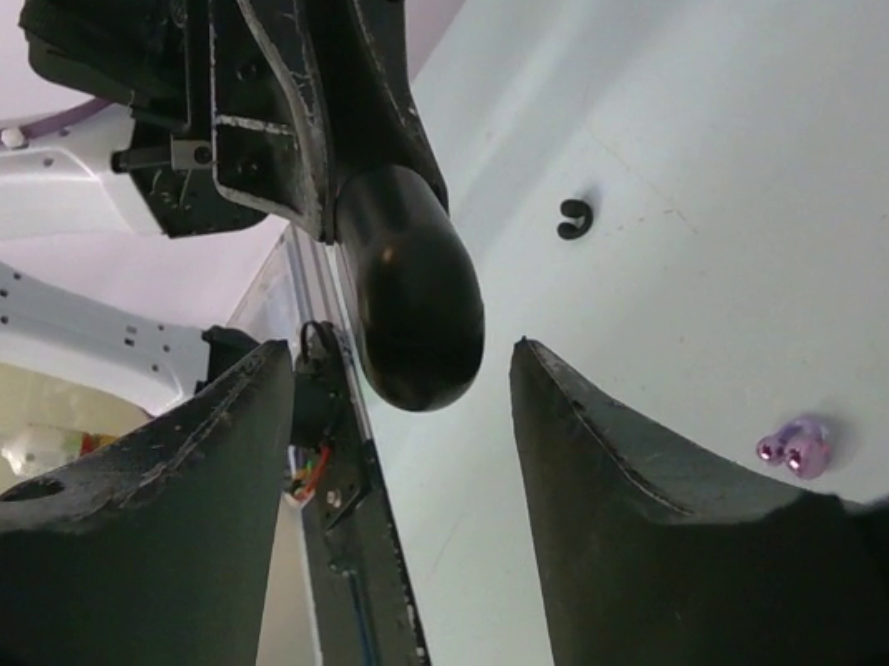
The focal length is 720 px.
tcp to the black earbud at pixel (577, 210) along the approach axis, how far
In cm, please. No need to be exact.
Approx. 24cm.
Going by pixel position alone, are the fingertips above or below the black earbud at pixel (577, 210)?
Below.
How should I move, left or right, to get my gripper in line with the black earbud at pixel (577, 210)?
Right!
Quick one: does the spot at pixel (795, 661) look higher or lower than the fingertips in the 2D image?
Lower.
